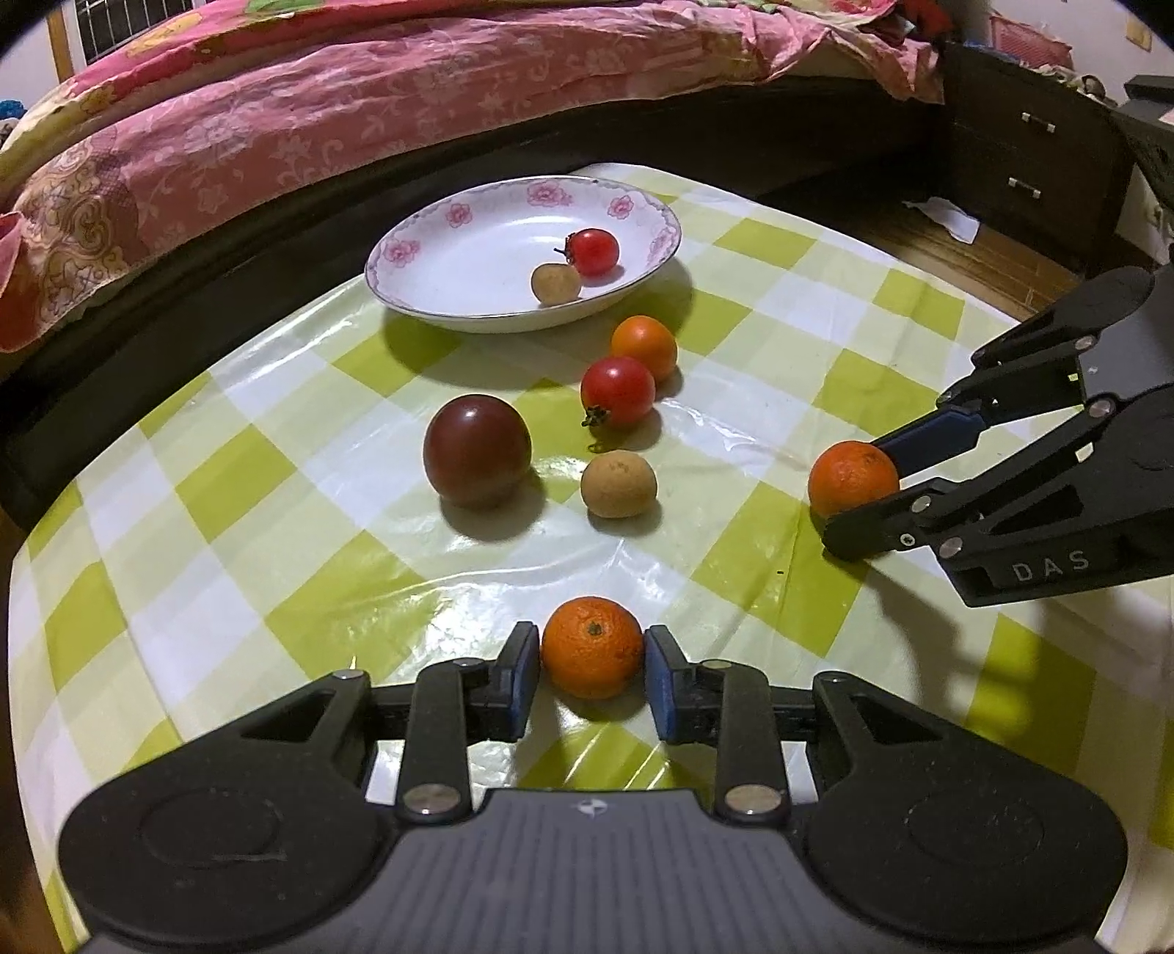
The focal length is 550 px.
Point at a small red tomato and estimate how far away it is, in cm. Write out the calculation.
Pixel: (617, 389)
Edges: (580, 392), (654, 392)
Size in the image = 654 − 580 = 74 px
Real size ≈ 3.0 cm
Distance from the camera = focal length × real size / size in the image = 550 × 3.0 / 74 = 22.3 cm
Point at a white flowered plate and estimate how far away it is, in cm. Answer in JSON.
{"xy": [458, 263], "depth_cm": 31.0}
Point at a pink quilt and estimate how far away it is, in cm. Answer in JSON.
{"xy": [238, 104], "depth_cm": 21.6}
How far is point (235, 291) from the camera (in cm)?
26.7
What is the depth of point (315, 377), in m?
0.262
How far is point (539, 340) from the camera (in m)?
0.269
